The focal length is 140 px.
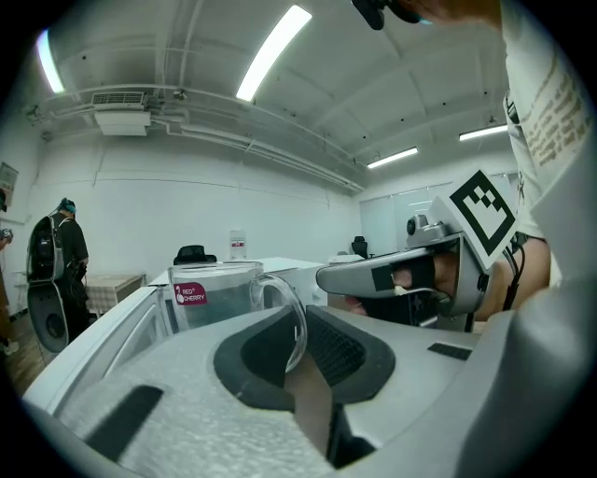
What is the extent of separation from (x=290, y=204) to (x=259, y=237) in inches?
40.43

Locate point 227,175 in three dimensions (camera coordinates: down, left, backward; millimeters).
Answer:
(-1102, 1292, -2269)

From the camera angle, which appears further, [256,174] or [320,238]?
[320,238]

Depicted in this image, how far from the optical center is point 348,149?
355.9cm

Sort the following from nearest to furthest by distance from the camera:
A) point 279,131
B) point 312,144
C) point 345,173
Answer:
1. point 279,131
2. point 312,144
3. point 345,173

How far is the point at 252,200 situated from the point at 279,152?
1021 mm

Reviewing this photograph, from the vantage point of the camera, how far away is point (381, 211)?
157.25 inches

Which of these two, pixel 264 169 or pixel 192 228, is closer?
pixel 192 228

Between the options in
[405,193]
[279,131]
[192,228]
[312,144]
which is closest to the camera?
[192,228]

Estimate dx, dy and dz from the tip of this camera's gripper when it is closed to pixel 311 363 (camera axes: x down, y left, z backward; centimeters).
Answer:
(28.0, -2.4, -18.7)

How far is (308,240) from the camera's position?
3282mm

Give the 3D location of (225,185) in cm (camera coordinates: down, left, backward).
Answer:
(-91.3, 129.7, -224.4)

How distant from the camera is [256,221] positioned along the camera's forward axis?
8.360ft

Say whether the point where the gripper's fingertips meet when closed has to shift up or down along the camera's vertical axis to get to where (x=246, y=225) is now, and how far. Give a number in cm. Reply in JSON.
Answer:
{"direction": "up", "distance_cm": 26.0}

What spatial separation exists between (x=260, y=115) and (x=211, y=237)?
2.42 meters

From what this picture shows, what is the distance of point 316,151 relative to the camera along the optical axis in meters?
3.35

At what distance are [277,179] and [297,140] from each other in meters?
1.16

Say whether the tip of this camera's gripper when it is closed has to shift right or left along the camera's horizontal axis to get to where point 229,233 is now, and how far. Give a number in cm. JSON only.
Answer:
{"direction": "left", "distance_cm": 114.3}

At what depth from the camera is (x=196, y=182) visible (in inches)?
76.44

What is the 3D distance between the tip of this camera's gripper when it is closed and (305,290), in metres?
0.29

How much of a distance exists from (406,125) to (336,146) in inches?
73.62

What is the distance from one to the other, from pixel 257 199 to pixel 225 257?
4.029 ft

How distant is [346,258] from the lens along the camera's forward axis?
7.894 feet

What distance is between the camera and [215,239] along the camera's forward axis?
2.10 m

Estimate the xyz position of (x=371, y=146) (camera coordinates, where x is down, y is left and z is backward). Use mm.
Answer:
(-2365, -1893, -3055)

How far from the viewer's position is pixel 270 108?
219.2 cm
